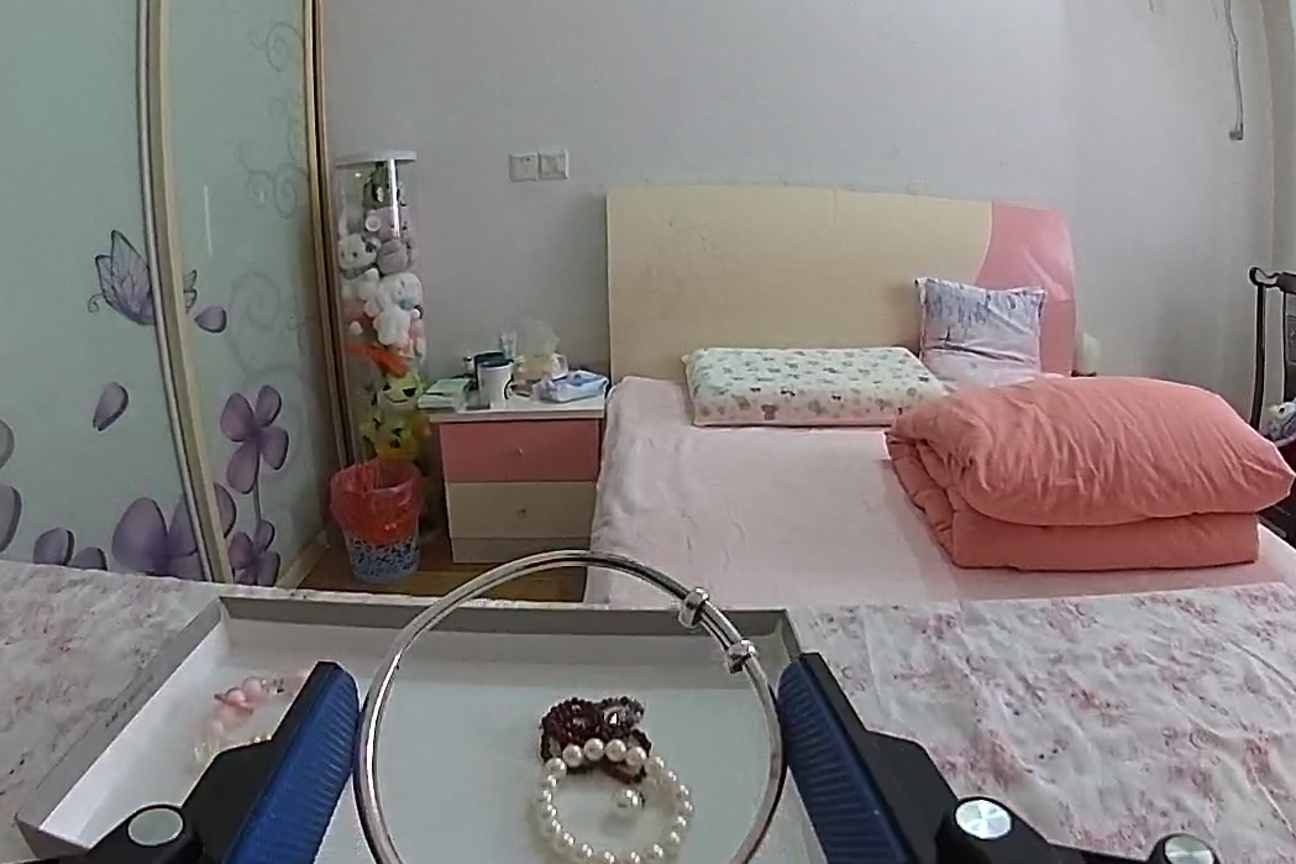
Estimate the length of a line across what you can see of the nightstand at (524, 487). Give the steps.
Real size: about 42.8 cm
Edge pixels: (515, 403), (532, 552)
Size in pixels = sqrt((532 - 515)^2 + (552 - 403)^2) = 150 px
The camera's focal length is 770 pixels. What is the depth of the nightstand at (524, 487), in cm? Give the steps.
Distance = focal length * real size / size in pixels = 770 * 42.8 / 150 = 219.7 cm
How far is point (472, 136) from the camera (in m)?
2.15
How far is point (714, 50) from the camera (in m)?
2.00
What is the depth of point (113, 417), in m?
1.34
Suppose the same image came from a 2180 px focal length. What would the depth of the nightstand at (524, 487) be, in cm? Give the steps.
Distance = focal length * real size / size in pixels = 2180 * 42.8 / 150 = 622.0 cm
